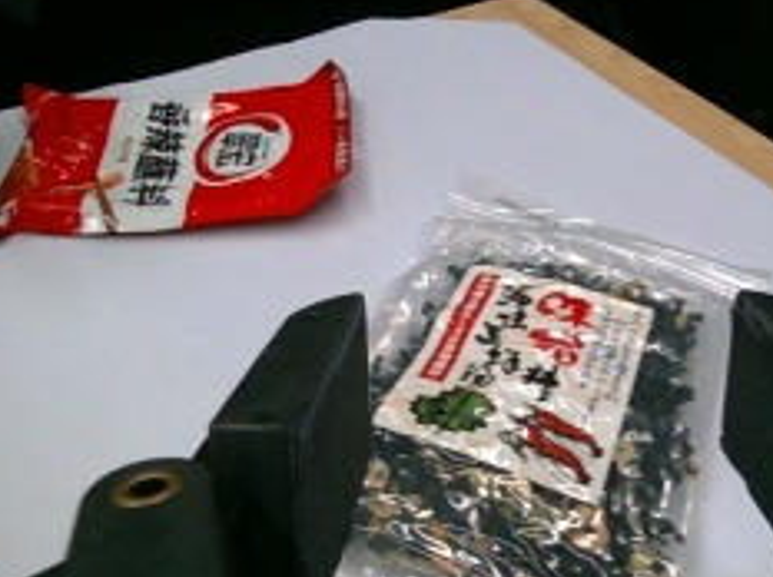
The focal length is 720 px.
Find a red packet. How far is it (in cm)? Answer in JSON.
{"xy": [134, 167], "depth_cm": 45.5}
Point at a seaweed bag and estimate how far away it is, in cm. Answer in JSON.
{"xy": [549, 333], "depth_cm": 35.1}
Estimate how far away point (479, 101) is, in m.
0.542
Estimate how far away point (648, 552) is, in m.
0.280
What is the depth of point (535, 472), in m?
0.294
